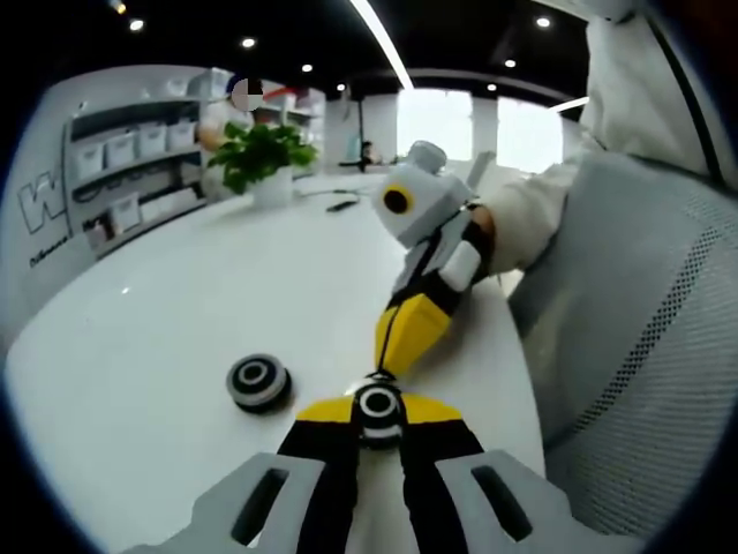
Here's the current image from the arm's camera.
estimated 3D distance, the spot at (449, 277) to the potted plant near (263, 156) - 27 inches
the wheel near (377, 409) depth estimate - 5 inches
the spot at (560, 299) observed depth - 7 inches
nearer of the potted plant near (263, 156) and the spot at (490, 118) - The potted plant near (263, 156)
the spot at (329, 148) depth from viewpoint - 185 inches
